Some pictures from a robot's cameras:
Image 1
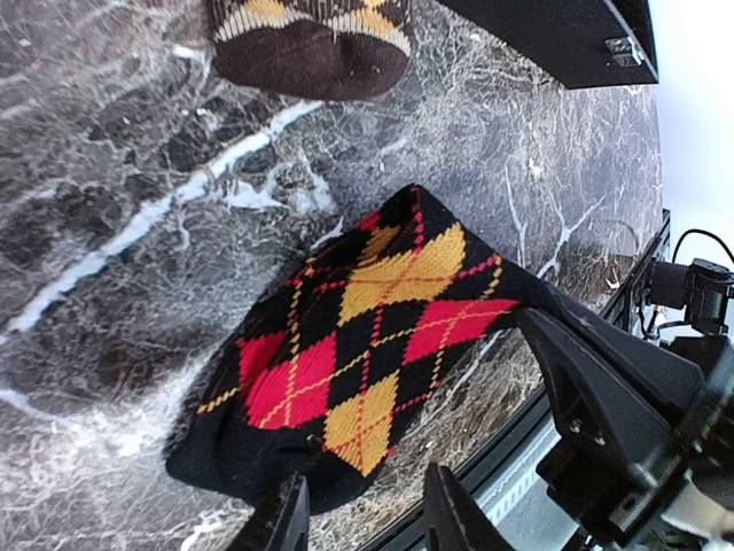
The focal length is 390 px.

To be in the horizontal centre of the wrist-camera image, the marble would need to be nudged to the right.
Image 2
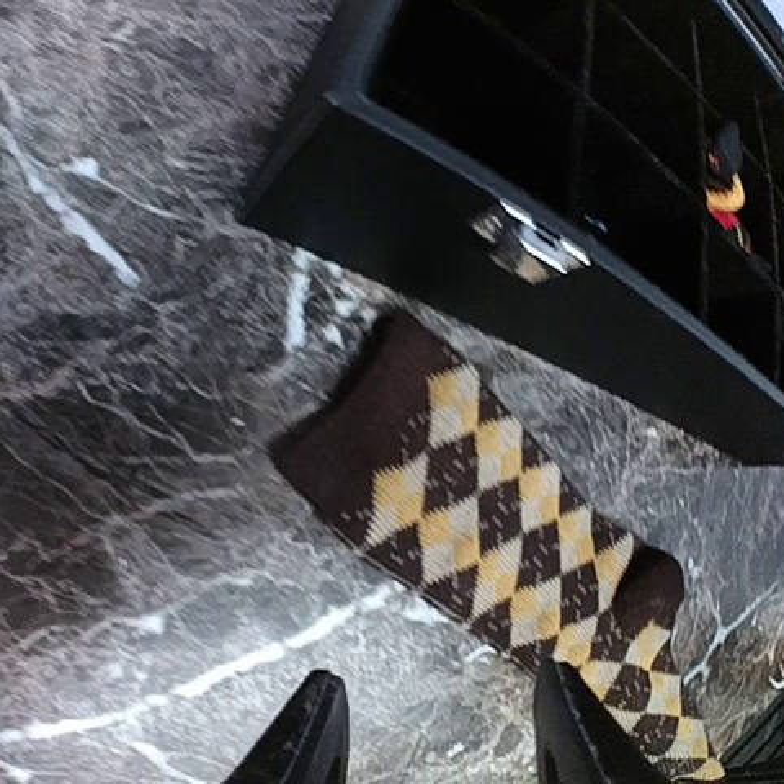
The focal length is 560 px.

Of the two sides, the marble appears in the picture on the left.
